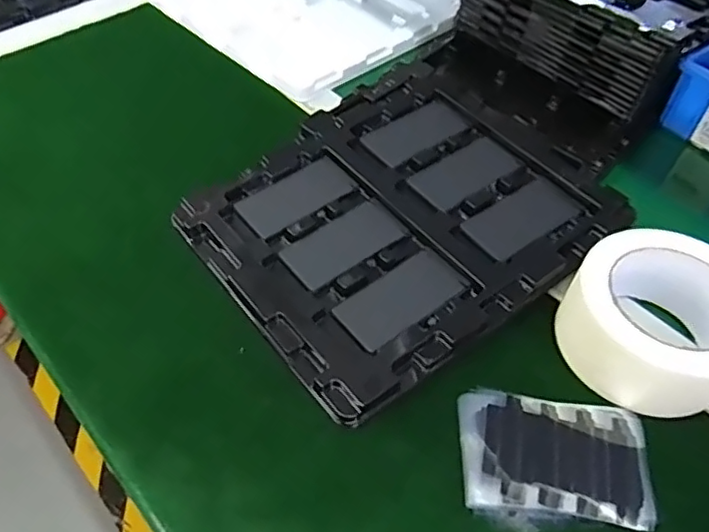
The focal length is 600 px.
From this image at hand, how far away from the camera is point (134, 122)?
0.55 metres

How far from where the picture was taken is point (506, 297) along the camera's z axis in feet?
1.36

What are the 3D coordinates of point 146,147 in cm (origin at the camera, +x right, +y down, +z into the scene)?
(-18.1, -10.2, 52.0)

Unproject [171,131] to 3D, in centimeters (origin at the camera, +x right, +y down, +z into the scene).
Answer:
(-16.3, -11.9, 53.6)

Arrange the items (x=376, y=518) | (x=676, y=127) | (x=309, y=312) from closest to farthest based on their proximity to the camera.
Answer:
(x=376, y=518) → (x=309, y=312) → (x=676, y=127)

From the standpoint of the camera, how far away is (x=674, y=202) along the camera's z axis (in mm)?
612

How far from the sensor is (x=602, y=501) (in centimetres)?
33.9

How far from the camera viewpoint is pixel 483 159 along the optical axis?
504 millimetres

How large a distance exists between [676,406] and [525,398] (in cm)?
9.2

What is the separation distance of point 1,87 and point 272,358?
0.41 m

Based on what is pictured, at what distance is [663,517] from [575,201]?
0.760 feet

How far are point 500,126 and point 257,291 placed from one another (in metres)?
0.27

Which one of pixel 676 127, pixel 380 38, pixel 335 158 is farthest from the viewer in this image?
pixel 380 38

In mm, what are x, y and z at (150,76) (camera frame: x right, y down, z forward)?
(-203, -187, 600)

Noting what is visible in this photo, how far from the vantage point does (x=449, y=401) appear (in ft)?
1.25

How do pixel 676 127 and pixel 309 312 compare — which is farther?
pixel 676 127

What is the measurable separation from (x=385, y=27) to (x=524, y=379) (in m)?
0.44

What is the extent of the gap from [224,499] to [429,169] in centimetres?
29.6

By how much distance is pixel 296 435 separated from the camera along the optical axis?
14.32 inches

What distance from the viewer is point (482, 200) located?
472 millimetres

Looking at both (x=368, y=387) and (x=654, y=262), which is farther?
(x=654, y=262)

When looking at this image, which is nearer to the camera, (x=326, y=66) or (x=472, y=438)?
(x=472, y=438)

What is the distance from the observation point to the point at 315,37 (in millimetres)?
650
